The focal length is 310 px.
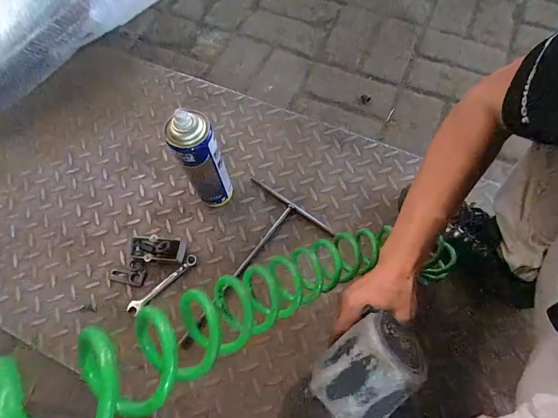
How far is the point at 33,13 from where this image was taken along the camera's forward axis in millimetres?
610

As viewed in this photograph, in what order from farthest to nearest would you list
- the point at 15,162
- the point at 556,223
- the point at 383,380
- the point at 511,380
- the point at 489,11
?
the point at 489,11 → the point at 15,162 → the point at 511,380 → the point at 556,223 → the point at 383,380

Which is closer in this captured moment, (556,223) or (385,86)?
(556,223)

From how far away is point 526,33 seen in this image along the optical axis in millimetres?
794

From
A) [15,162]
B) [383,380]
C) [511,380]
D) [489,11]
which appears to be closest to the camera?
[383,380]

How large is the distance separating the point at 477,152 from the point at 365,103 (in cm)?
39.9

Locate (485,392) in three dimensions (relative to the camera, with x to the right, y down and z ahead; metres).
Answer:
(0.319, 0.283, 0.483)

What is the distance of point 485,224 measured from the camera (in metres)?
0.480

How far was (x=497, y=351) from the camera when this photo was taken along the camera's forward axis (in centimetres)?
50.0

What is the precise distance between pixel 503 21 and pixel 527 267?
696 millimetres

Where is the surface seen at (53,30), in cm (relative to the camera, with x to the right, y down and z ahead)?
(-46.2, -36.6, 64.2)

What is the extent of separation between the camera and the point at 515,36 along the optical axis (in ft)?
2.591

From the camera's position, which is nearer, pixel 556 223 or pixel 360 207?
pixel 556 223

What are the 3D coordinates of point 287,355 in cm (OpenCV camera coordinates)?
(1.3, 23.3, 49.9)

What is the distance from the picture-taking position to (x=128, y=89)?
2.418 feet

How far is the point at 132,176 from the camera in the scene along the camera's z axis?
0.626 meters

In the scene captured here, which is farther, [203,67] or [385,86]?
[203,67]

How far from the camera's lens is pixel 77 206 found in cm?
60.4

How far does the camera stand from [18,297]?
546 mm

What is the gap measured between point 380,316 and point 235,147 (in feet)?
1.501

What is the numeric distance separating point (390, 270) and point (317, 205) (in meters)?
0.262

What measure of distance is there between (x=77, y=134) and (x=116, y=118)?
0.086 metres

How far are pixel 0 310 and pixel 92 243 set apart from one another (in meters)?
0.177
